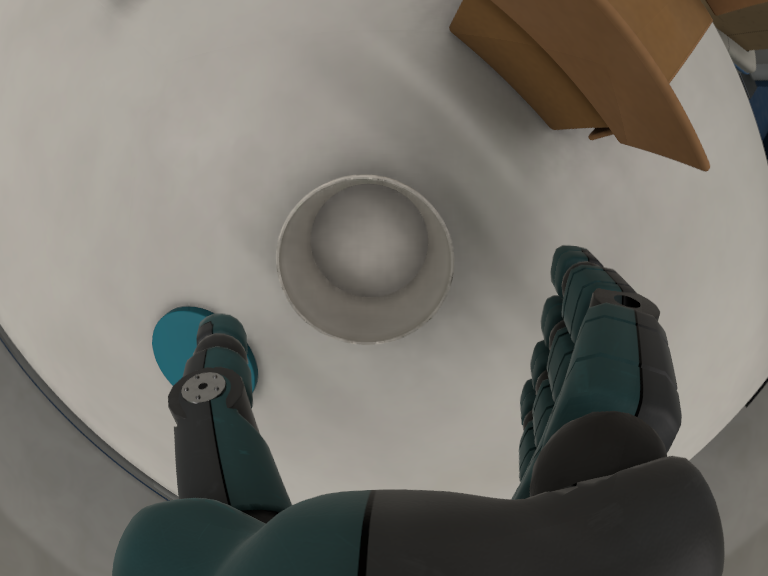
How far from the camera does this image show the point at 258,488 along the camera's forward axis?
7.3 cm

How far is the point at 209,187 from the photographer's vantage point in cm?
20.8

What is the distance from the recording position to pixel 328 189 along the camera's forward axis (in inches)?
6.84

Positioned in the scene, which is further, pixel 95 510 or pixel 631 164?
pixel 95 510

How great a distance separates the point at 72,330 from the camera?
0.866ft

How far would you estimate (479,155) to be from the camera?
19.9 centimetres

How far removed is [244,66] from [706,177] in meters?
0.399

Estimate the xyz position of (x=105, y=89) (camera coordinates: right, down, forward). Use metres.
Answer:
(-0.234, -0.167, 0.169)

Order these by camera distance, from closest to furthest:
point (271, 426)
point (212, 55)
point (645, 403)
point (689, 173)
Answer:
point (645, 403) < point (212, 55) < point (689, 173) < point (271, 426)

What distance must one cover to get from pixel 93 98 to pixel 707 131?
54.9cm

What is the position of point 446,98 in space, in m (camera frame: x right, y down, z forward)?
(0.040, -0.122, 0.184)

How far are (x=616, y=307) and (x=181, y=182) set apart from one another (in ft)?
0.874

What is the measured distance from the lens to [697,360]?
27.0 cm

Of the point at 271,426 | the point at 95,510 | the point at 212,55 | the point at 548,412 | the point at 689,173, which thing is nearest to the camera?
the point at 548,412

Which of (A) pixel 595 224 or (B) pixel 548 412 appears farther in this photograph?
(A) pixel 595 224

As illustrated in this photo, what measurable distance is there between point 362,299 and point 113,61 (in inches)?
11.70

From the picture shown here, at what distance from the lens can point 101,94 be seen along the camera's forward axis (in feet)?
0.558

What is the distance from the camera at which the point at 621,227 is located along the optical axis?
213 millimetres

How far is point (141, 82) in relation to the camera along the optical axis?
0.171 meters

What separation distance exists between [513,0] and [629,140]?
2.84 inches

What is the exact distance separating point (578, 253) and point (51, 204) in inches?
17.45

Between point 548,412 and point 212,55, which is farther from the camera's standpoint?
point 212,55

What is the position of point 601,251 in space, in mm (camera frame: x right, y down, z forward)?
(174, -29, 222)
